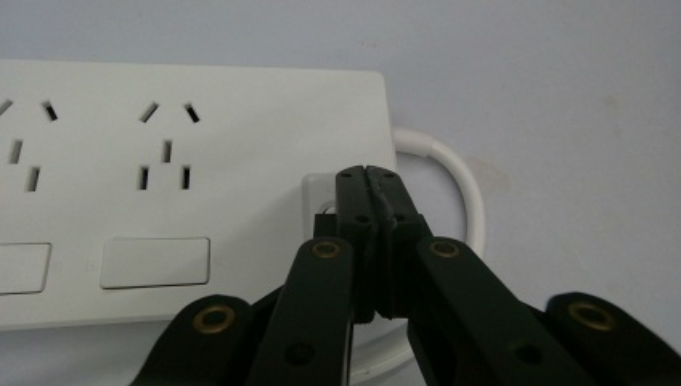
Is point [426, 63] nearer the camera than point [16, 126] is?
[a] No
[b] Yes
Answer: a
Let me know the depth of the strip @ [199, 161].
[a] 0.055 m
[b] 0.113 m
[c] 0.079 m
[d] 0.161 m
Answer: b
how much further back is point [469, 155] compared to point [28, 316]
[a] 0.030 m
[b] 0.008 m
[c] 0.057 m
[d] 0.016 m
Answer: c
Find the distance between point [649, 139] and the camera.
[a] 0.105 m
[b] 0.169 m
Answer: b
